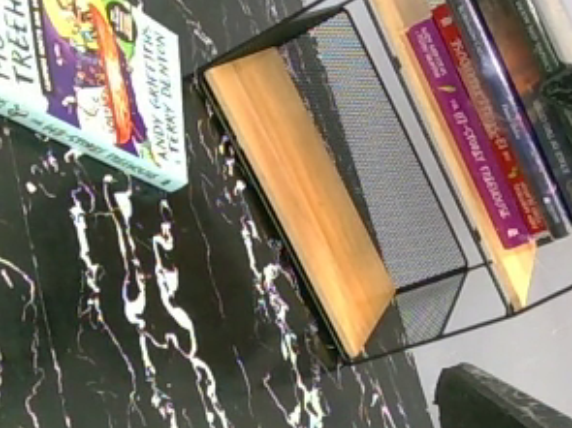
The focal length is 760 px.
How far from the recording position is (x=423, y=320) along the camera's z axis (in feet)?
2.434

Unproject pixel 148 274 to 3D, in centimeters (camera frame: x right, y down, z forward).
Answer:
(-9.3, 4.1, 50.4)

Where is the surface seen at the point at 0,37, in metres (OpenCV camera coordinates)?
(-0.166, -0.102, 0.437)

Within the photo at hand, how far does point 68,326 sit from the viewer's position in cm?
42.4

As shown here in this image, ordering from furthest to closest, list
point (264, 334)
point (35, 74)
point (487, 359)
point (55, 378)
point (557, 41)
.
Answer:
point (487, 359) > point (264, 334) > point (557, 41) > point (35, 74) > point (55, 378)

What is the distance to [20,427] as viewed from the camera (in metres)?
0.370

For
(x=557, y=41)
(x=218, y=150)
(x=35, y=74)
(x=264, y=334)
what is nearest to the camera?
(x=35, y=74)

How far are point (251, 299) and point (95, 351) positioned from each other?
0.185 metres

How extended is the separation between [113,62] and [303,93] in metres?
0.345

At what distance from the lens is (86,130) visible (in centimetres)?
47.3

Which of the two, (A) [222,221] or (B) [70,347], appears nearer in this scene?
(B) [70,347]

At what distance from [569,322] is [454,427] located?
2.427ft

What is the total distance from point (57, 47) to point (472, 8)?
11.72 inches

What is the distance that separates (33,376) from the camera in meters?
0.390

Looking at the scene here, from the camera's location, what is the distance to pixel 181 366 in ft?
1.628

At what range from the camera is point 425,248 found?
2.716ft

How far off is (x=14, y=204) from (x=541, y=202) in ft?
1.283

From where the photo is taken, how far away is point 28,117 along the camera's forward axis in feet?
1.459

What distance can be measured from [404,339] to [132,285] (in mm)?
388

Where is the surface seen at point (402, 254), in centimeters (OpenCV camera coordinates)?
(12.7, 4.6, 84.3)

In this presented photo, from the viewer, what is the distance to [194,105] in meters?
0.634

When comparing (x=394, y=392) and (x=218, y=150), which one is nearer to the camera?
(x=218, y=150)

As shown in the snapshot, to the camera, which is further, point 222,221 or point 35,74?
point 222,221
